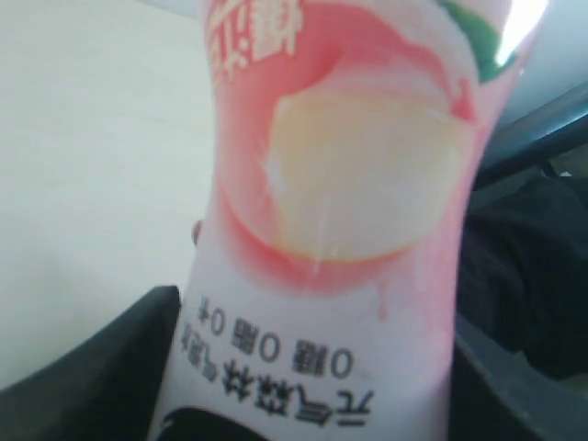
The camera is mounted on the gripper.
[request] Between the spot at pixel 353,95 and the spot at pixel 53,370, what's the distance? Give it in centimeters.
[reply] 6.7
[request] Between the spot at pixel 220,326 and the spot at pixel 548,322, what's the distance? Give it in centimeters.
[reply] 49.9
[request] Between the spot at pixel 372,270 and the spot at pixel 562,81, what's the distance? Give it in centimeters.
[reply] 105.6
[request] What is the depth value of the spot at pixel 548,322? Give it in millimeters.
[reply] 477
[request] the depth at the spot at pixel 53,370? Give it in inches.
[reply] 3.0
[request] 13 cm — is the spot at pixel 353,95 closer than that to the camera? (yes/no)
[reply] Yes
